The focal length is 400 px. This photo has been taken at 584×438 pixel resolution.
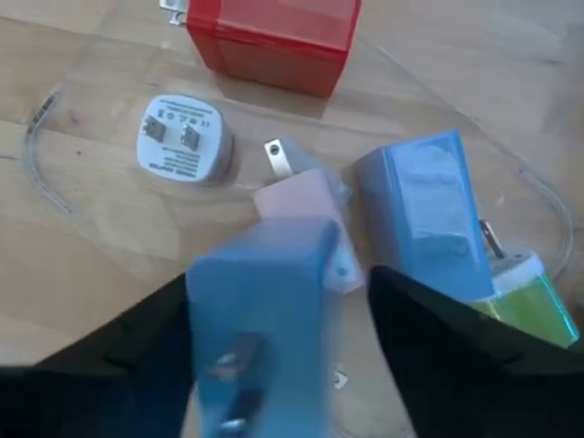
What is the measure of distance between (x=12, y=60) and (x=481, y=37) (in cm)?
21.2

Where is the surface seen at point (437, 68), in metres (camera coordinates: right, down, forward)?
(0.062, -0.065, 0.176)

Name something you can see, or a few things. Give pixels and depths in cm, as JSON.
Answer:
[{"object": "white plug", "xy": [181, 140], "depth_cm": 13.6}, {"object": "blurred blue block", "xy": [263, 309], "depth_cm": 7.8}]

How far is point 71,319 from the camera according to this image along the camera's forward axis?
17.8 centimetres

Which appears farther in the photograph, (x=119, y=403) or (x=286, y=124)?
(x=286, y=124)

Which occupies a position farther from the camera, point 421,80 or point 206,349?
point 421,80

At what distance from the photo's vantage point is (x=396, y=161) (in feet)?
0.420

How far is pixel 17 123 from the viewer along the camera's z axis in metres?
0.174

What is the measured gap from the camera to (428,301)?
0.276 ft

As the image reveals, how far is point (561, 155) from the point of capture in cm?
17.8

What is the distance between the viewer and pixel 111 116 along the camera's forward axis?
0.573ft

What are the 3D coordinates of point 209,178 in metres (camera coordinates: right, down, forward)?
(-0.030, -0.015, 0.143)

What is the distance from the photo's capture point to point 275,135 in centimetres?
17.6

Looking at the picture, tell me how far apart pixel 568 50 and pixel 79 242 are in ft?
0.757

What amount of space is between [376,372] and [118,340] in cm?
14.3

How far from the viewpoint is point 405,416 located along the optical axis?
18.0cm

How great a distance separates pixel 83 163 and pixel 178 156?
0.069m

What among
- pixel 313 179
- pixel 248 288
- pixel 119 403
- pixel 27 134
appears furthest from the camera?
pixel 27 134
